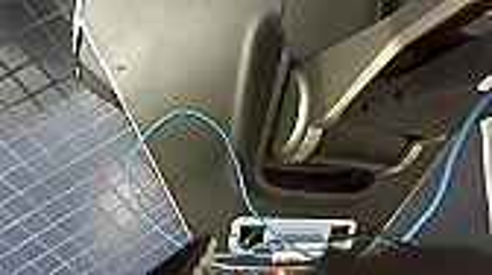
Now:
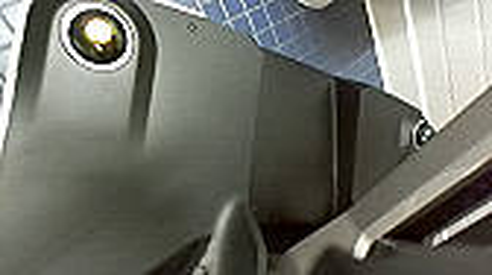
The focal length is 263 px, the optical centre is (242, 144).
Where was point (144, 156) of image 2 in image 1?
out of view
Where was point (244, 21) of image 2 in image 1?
out of view
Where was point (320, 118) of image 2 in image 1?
out of view
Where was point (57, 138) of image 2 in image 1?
out of view
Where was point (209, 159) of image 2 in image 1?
out of view
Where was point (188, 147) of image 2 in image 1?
out of view
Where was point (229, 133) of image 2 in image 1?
out of view
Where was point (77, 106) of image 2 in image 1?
out of view
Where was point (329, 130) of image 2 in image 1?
out of view
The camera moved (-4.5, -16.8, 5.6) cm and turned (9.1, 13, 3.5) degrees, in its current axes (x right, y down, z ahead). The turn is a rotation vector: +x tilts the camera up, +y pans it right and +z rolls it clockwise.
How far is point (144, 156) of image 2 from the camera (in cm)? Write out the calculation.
Match in image 1: out of view, so can't triangulate
Depth by eye ≈ 24.6 cm
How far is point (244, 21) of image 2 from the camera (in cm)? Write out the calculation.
Match in image 1: out of view, so can't triangulate
Depth by eye ≈ 59.8 cm
